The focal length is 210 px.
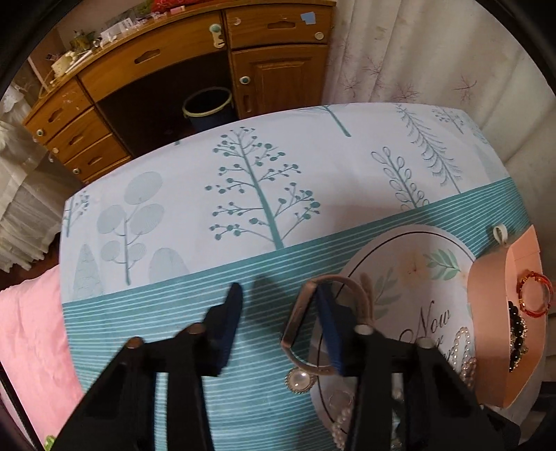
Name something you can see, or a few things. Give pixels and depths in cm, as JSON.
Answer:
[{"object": "wooden desk", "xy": [174, 69], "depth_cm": 53.3}, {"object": "round printed mat", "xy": [417, 278], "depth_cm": 14.3}, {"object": "beige watch", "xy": [295, 326], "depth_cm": 12.5}]

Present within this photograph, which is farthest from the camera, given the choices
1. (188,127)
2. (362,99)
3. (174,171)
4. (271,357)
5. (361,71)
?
(188,127)

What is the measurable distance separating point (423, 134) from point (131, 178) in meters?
0.335

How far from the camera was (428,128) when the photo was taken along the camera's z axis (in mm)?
201

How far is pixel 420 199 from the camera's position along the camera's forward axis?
166 mm

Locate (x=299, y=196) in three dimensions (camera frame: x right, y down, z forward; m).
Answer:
(0.018, -0.030, 0.164)

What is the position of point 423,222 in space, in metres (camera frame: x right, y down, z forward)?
(0.130, -0.012, 0.159)

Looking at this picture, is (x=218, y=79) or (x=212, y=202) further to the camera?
(x=218, y=79)

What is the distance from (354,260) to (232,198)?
0.104 m

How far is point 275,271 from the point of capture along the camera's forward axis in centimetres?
14.7

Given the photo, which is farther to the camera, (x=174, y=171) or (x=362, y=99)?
(x=362, y=99)

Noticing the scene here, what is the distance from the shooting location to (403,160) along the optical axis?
0.180 meters

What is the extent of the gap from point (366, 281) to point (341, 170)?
9.5 centimetres

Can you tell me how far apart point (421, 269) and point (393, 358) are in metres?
0.112

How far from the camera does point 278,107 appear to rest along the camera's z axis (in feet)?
2.432

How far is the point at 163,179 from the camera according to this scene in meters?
0.172

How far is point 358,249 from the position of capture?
0.151m

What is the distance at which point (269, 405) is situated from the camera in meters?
0.115
